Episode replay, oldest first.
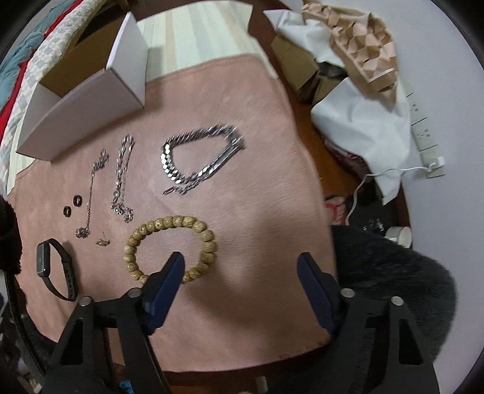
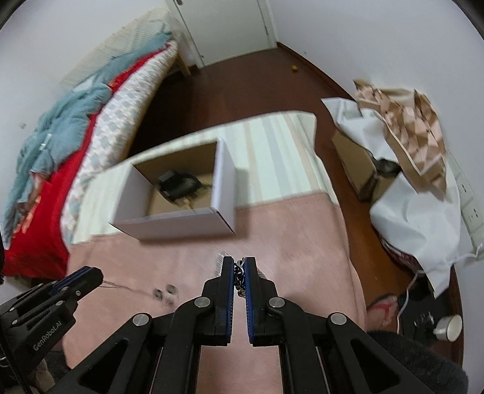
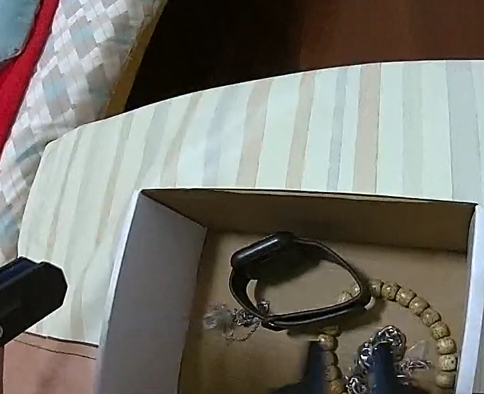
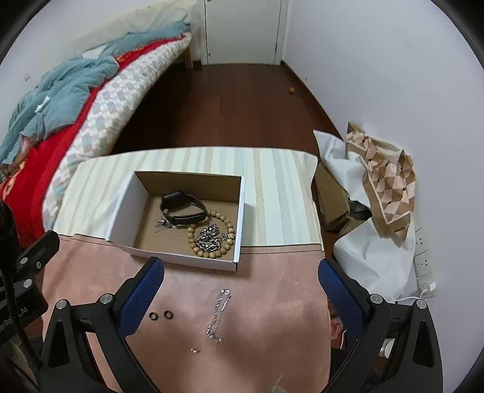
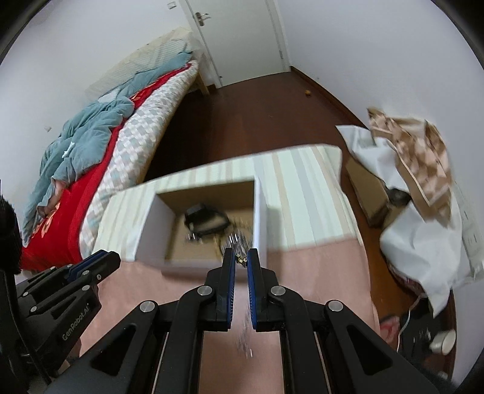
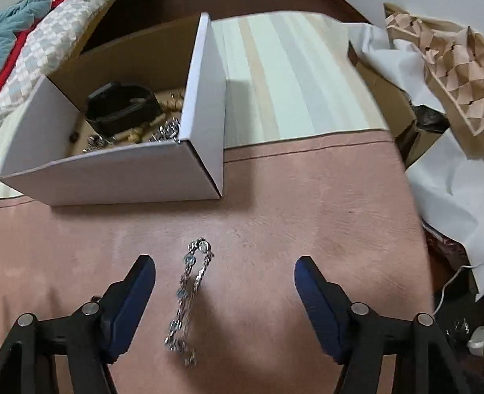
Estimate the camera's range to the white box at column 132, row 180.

Looks like 13.4 cm.

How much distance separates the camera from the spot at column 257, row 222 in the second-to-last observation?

Approximately 21.0 cm.

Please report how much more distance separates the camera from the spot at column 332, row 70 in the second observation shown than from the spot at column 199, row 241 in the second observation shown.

Roughly 73.4 cm.

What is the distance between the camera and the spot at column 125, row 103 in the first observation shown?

Looks like 13.6 cm.

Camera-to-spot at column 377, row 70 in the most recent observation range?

The spot at column 377, row 70 in the most recent observation sits about 50.8 cm away.

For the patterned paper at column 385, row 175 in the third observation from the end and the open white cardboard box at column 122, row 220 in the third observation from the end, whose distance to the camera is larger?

Probably the patterned paper.

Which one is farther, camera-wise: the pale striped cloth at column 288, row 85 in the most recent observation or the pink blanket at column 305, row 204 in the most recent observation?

The pale striped cloth is further away.

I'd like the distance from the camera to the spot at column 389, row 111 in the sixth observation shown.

Depth: 51.1 cm.

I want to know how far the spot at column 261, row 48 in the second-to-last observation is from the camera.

It's roughly 154.4 cm from the lens.

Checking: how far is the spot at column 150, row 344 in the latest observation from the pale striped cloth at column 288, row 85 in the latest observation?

It comes to 22.9 cm.

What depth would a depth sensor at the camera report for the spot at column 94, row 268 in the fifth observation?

Roughly 11.9 cm from the viewpoint.

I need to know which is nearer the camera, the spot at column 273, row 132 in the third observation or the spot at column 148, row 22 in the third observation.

The spot at column 273, row 132 in the third observation, by the look of it.

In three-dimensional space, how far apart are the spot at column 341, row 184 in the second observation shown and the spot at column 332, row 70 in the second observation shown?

They're about 83.4 cm apart.

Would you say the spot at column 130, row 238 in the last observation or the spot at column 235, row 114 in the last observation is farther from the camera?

The spot at column 235, row 114 in the last observation sits farther back.

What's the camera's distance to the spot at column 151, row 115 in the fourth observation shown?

Somewhere near 116.8 cm.

